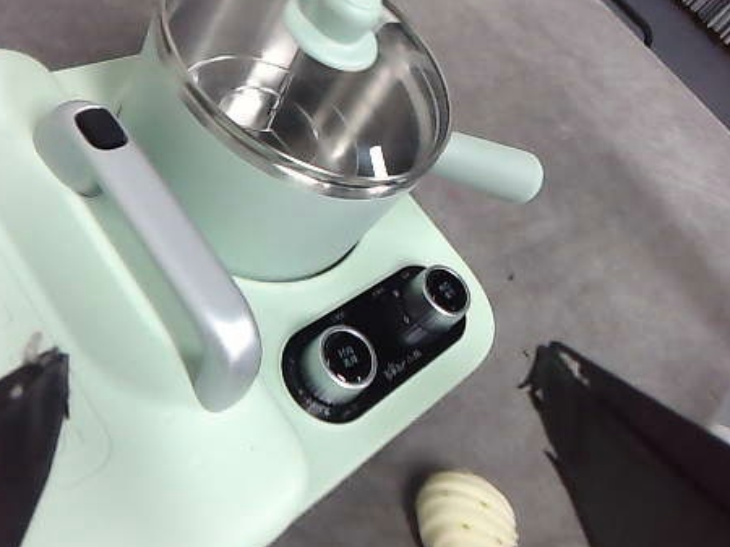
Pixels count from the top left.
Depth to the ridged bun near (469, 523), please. Approximately 38.7 cm.
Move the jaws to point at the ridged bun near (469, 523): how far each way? Right by 8.5 cm and down by 22.7 cm.
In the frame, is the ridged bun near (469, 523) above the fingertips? No.
